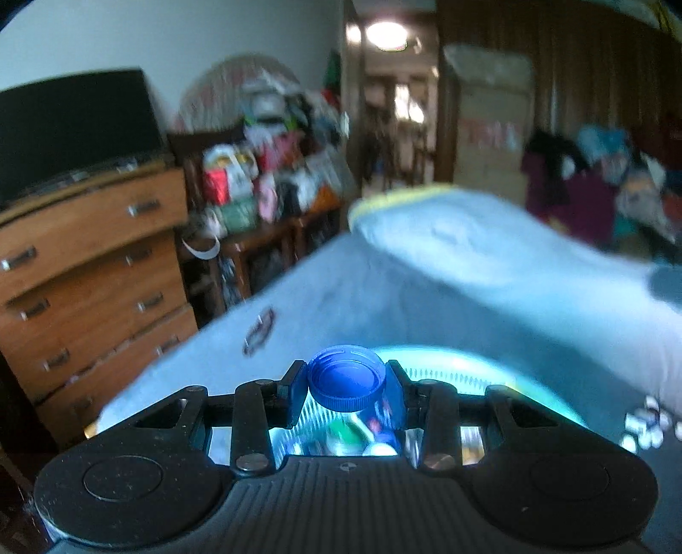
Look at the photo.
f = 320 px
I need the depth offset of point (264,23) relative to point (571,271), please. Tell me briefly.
Just about 0.9 metres.
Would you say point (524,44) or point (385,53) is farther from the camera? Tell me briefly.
Probably point (385,53).
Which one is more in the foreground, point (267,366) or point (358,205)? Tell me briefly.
Closer: point (267,366)
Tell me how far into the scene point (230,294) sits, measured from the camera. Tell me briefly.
Depth: 1.5 metres.
